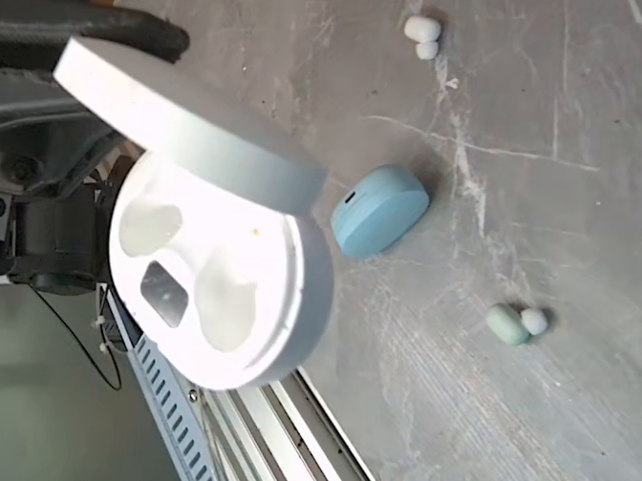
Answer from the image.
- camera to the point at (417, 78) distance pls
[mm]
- 419mm
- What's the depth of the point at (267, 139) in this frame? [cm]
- 10.1cm
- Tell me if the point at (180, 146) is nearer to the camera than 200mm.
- yes
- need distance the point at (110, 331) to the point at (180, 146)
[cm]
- 55.1cm
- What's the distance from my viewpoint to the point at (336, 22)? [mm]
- 460mm
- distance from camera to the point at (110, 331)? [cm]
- 60.3cm
